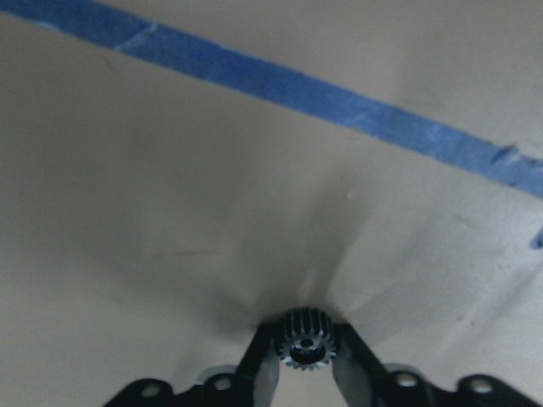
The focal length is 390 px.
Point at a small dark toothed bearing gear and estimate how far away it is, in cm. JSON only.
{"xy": [306, 347], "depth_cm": 14.4}
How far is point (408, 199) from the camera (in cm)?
12.3
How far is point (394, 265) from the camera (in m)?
0.136
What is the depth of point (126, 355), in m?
0.158
